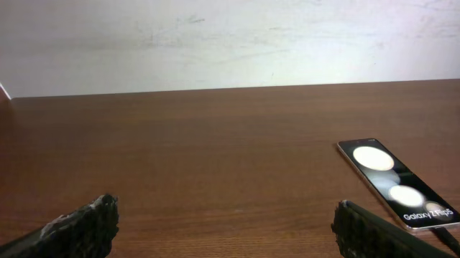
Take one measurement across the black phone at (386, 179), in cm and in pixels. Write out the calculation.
Physical size ≈ 16.8 cm
Opposite edges: (344, 141), (438, 226)
Size in pixels = √((438 - 344)² + (226 - 141)²) = 127 px
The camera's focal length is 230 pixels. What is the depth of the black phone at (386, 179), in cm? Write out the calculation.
Depth = focal length × physical size / size in pixels = 230 × 16.8 / 127 = 30.4 cm
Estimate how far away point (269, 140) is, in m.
0.421
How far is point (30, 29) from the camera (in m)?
0.529
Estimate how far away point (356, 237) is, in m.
0.084
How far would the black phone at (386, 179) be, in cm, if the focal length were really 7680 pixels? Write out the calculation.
Depth = focal length × physical size / size in pixels = 7680 × 16.8 / 127 = 1015.9 cm
